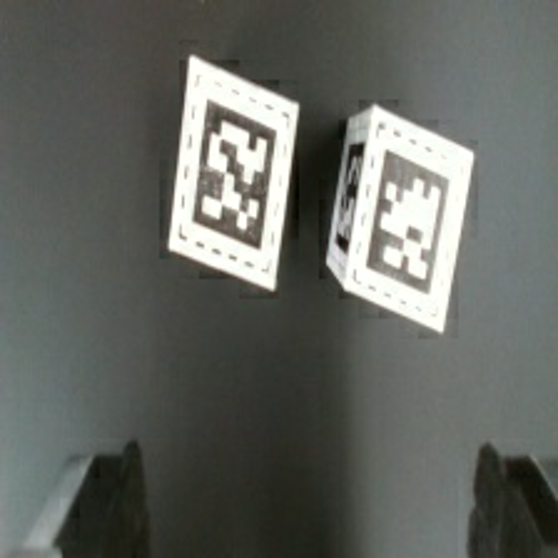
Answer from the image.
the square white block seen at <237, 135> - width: 1.2 in
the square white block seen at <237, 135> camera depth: 4.3 in
